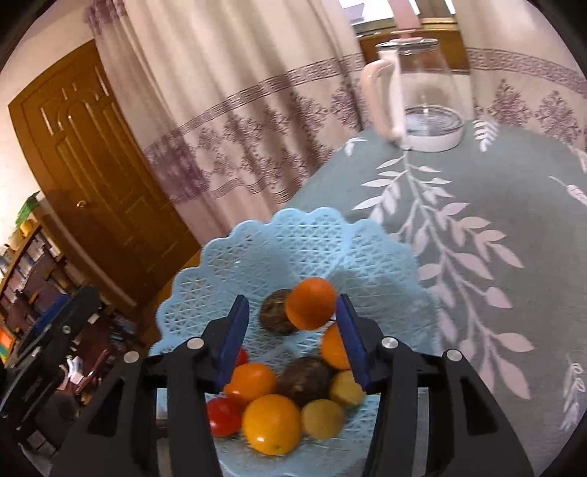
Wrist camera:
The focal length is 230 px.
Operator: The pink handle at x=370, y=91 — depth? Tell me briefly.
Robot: Looks like 9.8 inches.
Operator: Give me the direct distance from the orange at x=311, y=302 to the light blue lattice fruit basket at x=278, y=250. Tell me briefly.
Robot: Somewhere around 3.4 inches.
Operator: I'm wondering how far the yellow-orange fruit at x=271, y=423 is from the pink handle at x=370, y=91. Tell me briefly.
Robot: Looks like 14.5 inches.
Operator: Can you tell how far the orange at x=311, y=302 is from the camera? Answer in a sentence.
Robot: The orange at x=311, y=302 sits about 5.7 inches away.
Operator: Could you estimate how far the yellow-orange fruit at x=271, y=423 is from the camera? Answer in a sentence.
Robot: It's 3.8 inches away.
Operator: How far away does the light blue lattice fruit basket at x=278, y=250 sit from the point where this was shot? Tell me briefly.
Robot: Close to 8.7 inches.
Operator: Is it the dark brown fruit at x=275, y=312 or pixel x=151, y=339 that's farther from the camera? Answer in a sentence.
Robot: Pixel x=151, y=339, it's more distant.
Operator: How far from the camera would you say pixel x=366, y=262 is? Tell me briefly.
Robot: 7.1 inches from the camera.
